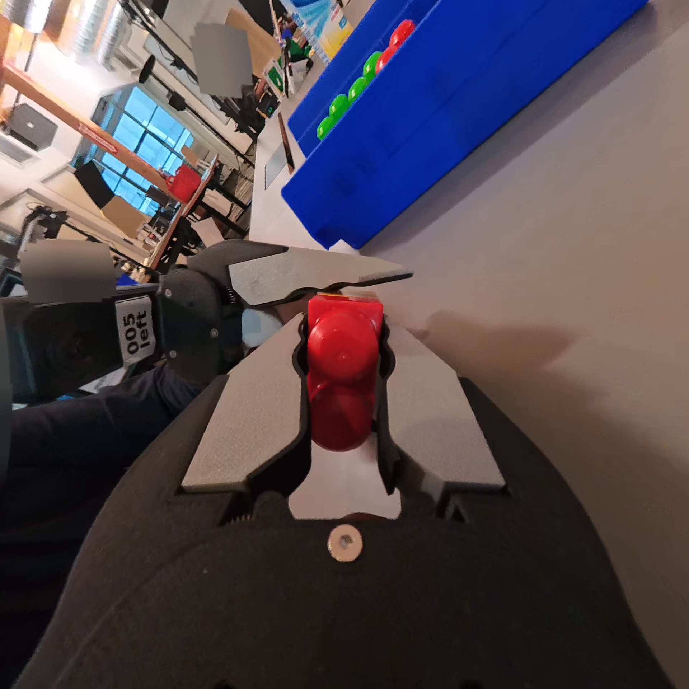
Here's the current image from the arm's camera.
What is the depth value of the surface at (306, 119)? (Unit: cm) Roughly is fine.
Approx. 38 cm

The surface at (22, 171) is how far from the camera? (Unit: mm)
Approx. 4015 mm

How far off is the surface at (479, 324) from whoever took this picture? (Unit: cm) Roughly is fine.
Approx. 18 cm

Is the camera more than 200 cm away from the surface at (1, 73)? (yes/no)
Yes

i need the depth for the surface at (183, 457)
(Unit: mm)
Approx. 68 mm

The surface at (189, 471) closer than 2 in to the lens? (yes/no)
No

